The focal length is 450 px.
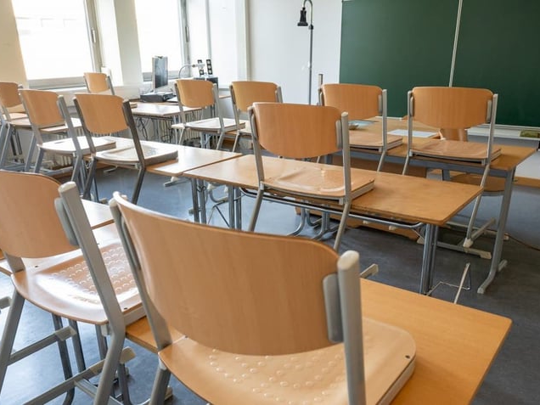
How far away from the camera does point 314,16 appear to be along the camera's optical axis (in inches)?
222

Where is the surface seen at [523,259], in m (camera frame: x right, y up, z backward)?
(1.58, -0.36, -2.90)

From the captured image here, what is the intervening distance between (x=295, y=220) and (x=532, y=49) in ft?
8.48

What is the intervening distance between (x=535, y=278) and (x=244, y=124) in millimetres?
2371

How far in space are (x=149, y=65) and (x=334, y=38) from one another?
2.67 m

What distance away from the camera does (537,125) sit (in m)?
4.19

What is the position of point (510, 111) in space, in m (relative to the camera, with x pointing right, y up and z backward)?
(2.22, 0.84, -4.28)

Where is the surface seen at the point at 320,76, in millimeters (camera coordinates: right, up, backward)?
(388, 972, -3521)

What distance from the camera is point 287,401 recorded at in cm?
76

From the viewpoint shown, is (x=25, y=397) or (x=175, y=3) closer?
(x=25, y=397)

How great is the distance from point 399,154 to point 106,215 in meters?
1.69

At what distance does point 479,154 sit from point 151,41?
5283 millimetres

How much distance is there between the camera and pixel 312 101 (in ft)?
19.4

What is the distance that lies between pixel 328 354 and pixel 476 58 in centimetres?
423

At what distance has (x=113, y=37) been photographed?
5.50 m

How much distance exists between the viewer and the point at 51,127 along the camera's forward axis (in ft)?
14.2

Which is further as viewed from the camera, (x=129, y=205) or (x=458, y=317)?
(x=458, y=317)

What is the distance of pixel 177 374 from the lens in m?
0.81

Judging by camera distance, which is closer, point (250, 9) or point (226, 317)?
point (226, 317)

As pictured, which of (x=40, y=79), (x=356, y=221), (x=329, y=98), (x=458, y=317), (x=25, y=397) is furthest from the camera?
(x=40, y=79)

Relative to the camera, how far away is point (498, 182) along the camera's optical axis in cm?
304

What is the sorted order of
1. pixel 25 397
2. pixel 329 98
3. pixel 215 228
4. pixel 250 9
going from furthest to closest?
pixel 250 9 → pixel 329 98 → pixel 25 397 → pixel 215 228

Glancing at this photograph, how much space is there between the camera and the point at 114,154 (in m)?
2.64
